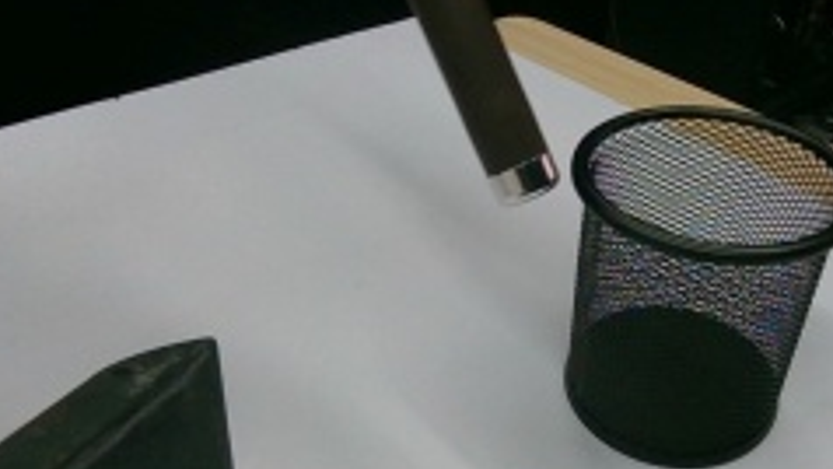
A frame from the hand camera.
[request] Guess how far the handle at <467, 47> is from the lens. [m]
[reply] 0.195 m
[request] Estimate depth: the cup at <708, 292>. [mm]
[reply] 219 mm
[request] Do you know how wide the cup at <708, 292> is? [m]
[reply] 0.076 m
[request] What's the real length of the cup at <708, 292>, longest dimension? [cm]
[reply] 12.6 cm
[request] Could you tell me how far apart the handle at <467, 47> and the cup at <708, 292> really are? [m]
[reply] 0.095 m
